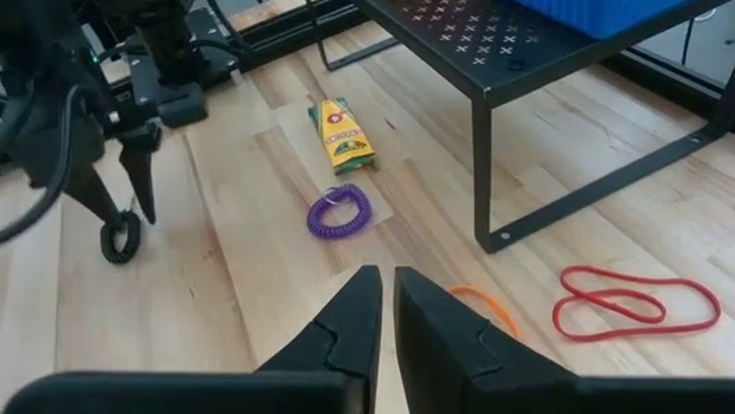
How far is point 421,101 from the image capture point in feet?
1.446

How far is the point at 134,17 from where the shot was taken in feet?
1.504

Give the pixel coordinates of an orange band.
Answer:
(486, 309)

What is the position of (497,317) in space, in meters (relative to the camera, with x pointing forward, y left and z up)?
(0.280, -0.080, -0.069)

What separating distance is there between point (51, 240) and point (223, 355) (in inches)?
9.22

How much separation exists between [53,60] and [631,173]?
1.334 ft

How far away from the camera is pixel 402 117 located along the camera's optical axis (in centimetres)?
43.0

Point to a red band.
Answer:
[633, 299]

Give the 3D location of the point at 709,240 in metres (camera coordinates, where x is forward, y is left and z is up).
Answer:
(0.291, -0.218, -0.021)

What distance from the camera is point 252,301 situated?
32.0 cm

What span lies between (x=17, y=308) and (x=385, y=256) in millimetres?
306

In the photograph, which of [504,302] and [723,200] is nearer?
[504,302]

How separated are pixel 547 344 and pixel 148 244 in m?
0.317

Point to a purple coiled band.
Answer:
[337, 213]

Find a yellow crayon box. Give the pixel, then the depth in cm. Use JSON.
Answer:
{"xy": [342, 137], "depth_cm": 40.1}

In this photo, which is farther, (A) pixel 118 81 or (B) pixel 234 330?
(A) pixel 118 81

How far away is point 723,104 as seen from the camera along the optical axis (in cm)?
33.4

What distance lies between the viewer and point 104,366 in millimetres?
304

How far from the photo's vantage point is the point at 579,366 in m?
0.253

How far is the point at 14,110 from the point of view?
0.853ft

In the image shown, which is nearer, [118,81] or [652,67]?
[652,67]
